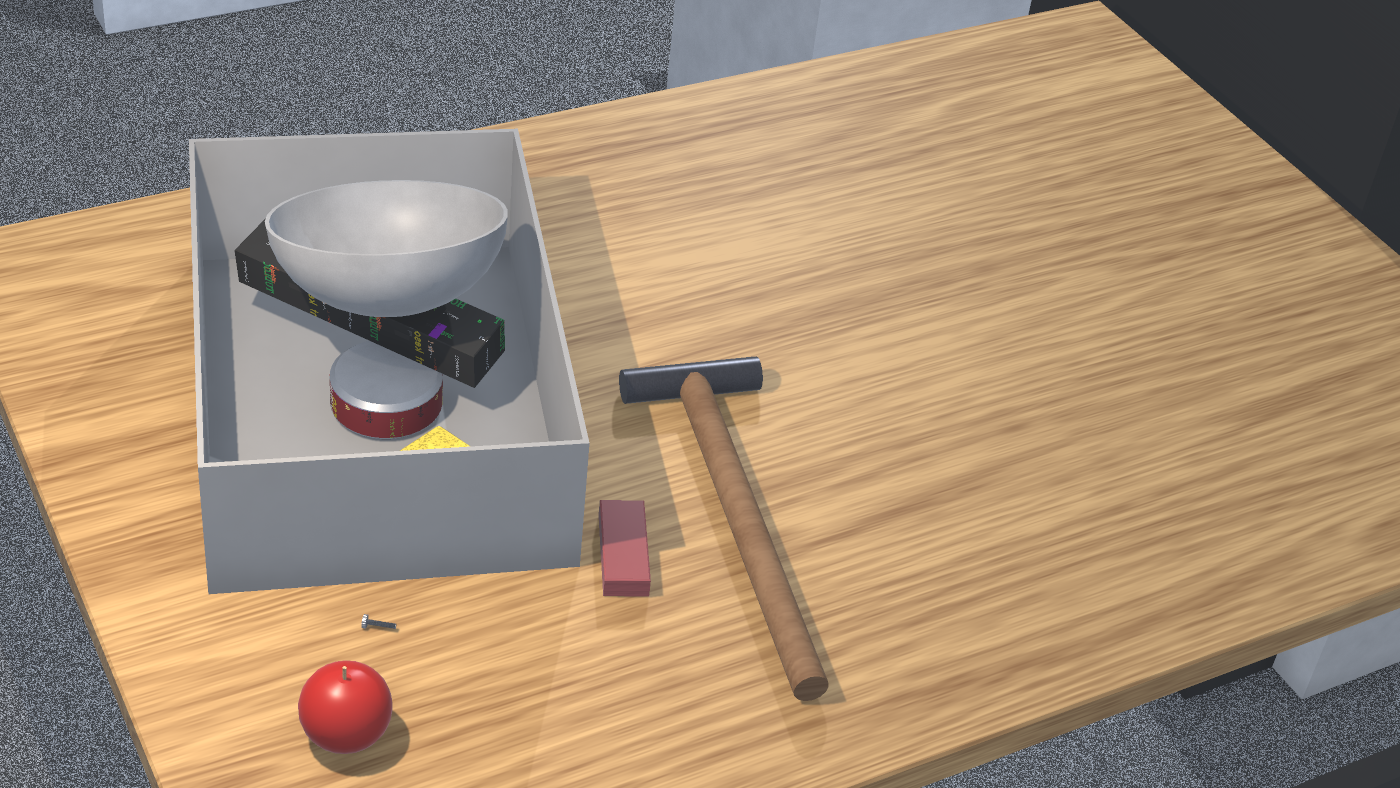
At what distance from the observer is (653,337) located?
173.5cm

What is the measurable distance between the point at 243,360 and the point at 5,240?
0.253 m

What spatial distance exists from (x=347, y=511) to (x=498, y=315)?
32.5 centimetres

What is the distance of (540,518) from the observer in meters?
1.491

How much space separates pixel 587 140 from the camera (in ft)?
6.364

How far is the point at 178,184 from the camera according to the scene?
3.040 m

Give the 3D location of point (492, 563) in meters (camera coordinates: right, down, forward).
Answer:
(-0.147, 0.120, 1.512)

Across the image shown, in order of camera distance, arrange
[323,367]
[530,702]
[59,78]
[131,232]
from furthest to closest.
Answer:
[59,78] → [131,232] → [323,367] → [530,702]

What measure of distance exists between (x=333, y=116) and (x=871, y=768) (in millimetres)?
2021

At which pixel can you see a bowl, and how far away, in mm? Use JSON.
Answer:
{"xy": [387, 231], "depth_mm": 1649}

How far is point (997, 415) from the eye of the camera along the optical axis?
5.579 feet

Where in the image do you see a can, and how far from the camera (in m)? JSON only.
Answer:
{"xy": [383, 392], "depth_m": 1.596}

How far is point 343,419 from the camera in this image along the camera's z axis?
1606mm

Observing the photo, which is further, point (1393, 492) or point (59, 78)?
point (59, 78)

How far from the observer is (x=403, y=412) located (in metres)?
1.591

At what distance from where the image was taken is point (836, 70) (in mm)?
2069

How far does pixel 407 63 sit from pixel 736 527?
1947mm

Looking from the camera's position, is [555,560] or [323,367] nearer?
[555,560]

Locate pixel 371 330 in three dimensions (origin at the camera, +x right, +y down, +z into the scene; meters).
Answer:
(-0.250, -0.048, 1.625)
